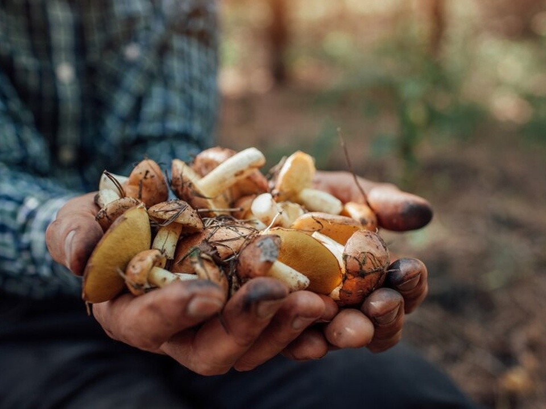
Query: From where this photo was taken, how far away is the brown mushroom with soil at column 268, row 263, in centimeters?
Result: 42.4 centimeters
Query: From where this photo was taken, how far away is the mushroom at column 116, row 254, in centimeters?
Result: 42.2 centimeters
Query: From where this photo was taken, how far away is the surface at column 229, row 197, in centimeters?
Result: 54.1 centimeters
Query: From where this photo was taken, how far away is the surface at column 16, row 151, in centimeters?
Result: 58.5 centimeters
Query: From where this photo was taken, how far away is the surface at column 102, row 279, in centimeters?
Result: 41.6 centimeters
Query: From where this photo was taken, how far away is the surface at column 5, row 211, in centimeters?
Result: 52.7 centimeters
